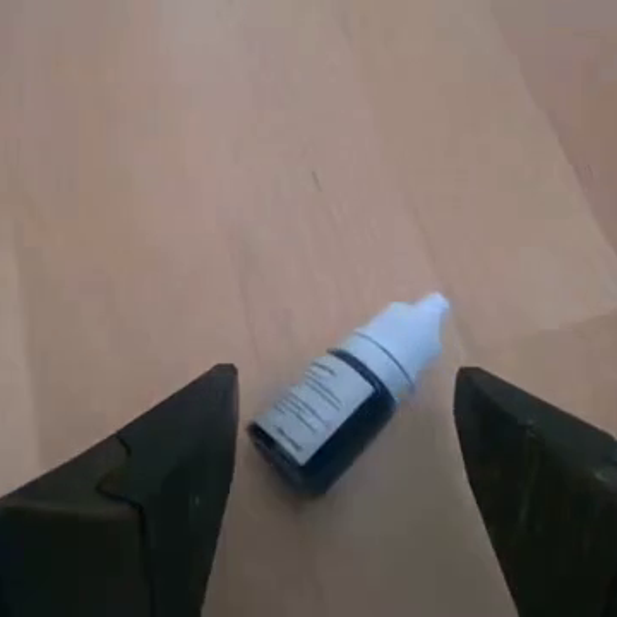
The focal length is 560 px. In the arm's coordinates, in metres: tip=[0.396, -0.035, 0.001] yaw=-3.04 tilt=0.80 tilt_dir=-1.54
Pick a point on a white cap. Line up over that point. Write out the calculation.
White cap: at (395, 345)
Where the gripper would land: (351, 399)
Gap right in the image ≈ 0.008 m
Gap up in the image ≈ 0.009 m
Image right, in the arm's axes = (cos(yaw), sin(yaw)) = (cos(-3.04), sin(-3.04)) = (-0.995, -0.101)
Image up, in the arm's axes = (-sin(yaw), cos(yaw)) = (0.101, -0.995)
Move = gap right × image right + gap up × image up = 0.008 × (-0.995, -0.101) + 0.009 × (0.101, -0.995) = (-0.007, -0.010) m
Target = tip + move = (0.396, -0.035) + (-0.007, -0.010) = (0.389, -0.045) m
Distance to move = √((-0.007)² + (-0.010)²) = 0.012 m
Lined up before moving (within 0.02 m)? 0.012 < 0.02, so yes
